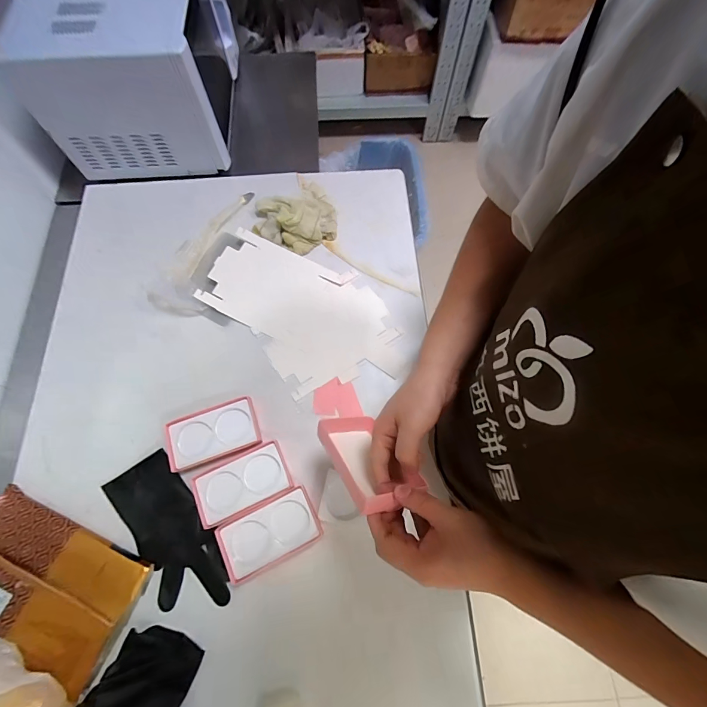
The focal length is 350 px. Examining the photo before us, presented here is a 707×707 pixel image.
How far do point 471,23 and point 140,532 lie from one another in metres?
1.858

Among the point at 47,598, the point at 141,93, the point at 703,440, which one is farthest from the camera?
the point at 141,93

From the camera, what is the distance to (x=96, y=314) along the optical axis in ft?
2.242

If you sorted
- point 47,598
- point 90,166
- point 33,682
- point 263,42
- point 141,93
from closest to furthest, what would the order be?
point 33,682
point 47,598
point 141,93
point 90,166
point 263,42

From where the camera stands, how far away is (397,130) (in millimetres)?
1741

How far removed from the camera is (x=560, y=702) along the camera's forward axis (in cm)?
111.9

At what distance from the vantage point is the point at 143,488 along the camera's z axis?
1.868 feet

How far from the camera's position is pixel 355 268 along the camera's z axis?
2.345 ft

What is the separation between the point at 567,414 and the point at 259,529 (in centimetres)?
47.8

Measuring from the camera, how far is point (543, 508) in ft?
0.885

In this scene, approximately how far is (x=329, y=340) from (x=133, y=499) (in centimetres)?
41.4

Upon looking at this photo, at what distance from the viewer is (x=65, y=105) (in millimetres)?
658

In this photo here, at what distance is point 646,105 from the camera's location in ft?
0.658

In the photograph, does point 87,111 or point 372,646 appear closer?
point 372,646

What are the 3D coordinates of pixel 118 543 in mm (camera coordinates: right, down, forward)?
(-359, 290, 537)

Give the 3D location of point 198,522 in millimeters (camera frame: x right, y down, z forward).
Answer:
(-242, 265, 552)

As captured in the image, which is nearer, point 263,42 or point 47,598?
point 47,598

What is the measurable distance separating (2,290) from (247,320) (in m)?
0.650

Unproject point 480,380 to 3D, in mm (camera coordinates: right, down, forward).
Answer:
(119, 26, 331)

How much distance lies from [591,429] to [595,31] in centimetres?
25.5

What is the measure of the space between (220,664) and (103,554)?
23.3 cm

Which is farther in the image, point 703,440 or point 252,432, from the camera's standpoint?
point 252,432

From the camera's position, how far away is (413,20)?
142.1 centimetres
